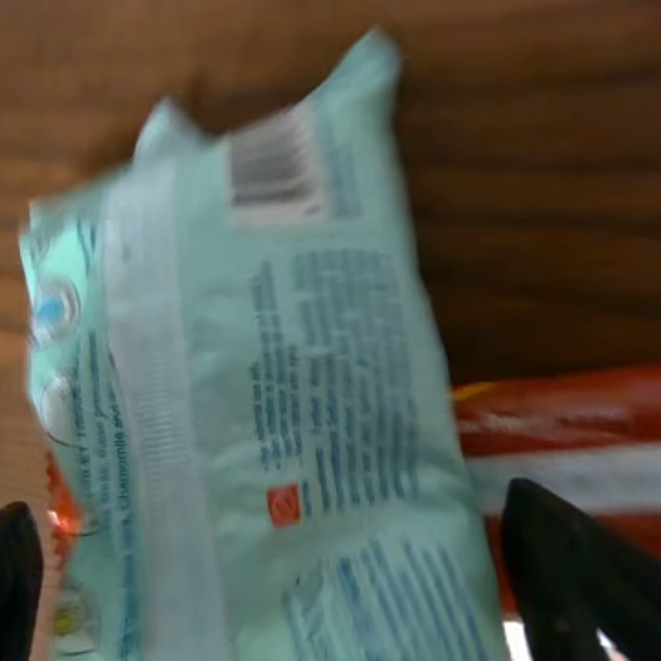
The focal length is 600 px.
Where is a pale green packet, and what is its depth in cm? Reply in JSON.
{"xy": [283, 544], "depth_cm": 8.0}
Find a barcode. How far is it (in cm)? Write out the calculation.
Position in the image: (274, 182)
Edge pixels: (230, 174), (316, 163)
Apparent size = sqrt((316 - 230)**2 + (174 - 163)**2) = 87 px
True size ~ 1.4 cm
Distance = focal length * true size / apparent size = 600 * 1.4 / 87 = 9.7 cm
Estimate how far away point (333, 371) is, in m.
0.088
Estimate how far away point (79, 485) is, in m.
0.088
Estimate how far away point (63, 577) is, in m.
0.088
